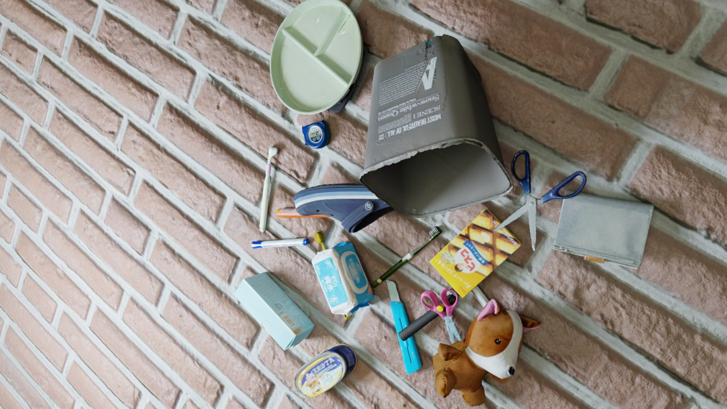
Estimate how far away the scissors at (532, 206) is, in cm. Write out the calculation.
Edge pixels: (525, 150), (495, 230)
Actual size across the view ≈ 14.1 cm
Apparent size = √((525 - 495)² + (230 - 150)²) = 85 px
Focal length ≈ 520 px
Depth = focal length · actual size / apparent size = 520 · 14.1 / 85 = 86.3 cm
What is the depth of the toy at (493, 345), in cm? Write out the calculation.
Edge pixels: (440, 395), (526, 317)
Actual size across the view ≈ 19.9 cm
Apparent size = √((526 - 440)² + (395 - 317)²) = 116 px
Depth = focal length · actual size / apparent size = 520 · 19.9 / 116 = 89.2 cm
